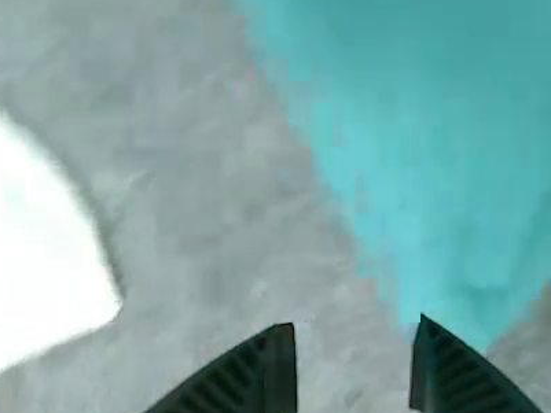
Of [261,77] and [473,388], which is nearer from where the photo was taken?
[473,388]

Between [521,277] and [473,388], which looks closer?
[473,388]

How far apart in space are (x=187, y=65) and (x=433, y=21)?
8.1cm

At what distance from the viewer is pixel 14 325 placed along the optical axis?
0.742 ft

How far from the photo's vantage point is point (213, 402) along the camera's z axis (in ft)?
0.344

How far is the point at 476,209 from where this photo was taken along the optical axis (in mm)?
202

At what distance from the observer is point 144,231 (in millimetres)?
223

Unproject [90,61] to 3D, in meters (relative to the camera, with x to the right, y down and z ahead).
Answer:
(-0.061, -0.048, 0.215)

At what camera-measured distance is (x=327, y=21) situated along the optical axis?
19.9cm

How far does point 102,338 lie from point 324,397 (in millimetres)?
85

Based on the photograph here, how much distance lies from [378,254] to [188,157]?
0.073 meters

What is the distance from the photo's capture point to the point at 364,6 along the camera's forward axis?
196mm

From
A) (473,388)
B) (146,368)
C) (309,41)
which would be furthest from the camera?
(146,368)

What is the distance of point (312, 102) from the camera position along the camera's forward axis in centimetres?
20.5

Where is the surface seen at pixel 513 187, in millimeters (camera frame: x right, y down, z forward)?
(78, -6, 199)

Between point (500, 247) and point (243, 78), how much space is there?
0.103 m

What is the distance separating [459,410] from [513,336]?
0.406 ft

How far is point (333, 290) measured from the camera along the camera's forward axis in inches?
8.50

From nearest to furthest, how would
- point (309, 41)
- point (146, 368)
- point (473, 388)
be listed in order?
point (473, 388) → point (309, 41) → point (146, 368)

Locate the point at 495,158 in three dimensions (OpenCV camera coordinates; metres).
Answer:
(0.072, -0.016, 0.198)

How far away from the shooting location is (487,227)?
0.202m

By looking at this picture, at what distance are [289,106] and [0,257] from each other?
10.9cm
